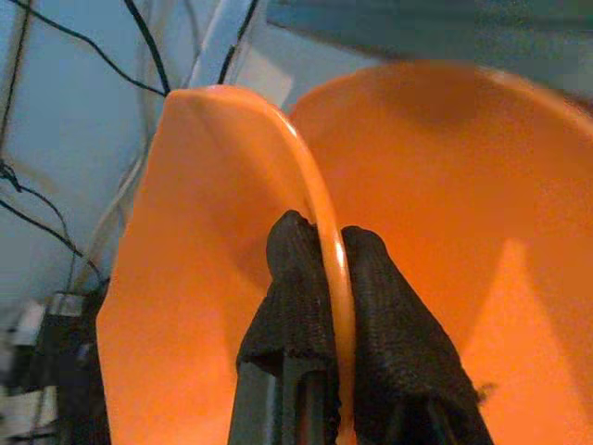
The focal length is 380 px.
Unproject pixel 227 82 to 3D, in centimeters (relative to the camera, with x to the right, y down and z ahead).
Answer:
(-8.3, -15.9, 42.2)

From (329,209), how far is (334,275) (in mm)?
16

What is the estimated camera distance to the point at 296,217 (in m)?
0.086

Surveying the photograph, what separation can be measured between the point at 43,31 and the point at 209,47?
160 mm

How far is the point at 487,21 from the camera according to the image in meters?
0.154

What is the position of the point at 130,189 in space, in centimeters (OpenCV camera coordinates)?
(-21.6, -4.1, 47.1)

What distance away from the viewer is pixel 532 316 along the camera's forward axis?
109 mm

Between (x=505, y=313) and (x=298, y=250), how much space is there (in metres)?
0.078

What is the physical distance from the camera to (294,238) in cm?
7.9

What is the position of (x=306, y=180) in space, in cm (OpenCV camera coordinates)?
(0.1, -0.9, 8.5)

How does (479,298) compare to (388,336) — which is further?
(479,298)

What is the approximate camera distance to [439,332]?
0.063 metres

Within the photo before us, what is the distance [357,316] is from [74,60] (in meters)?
0.431

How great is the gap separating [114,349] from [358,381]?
0.685 feet

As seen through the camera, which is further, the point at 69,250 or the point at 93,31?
the point at 69,250

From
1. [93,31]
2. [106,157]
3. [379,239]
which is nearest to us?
[379,239]

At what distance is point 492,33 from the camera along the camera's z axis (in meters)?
0.150

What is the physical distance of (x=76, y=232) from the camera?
481 mm

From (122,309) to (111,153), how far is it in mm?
281

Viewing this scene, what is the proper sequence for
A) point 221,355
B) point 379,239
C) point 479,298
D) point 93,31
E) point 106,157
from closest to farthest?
1. point 379,239
2. point 479,298
3. point 221,355
4. point 93,31
5. point 106,157

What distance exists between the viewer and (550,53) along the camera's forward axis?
126 millimetres

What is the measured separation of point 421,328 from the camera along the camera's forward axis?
0.201 ft

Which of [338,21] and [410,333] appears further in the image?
[338,21]
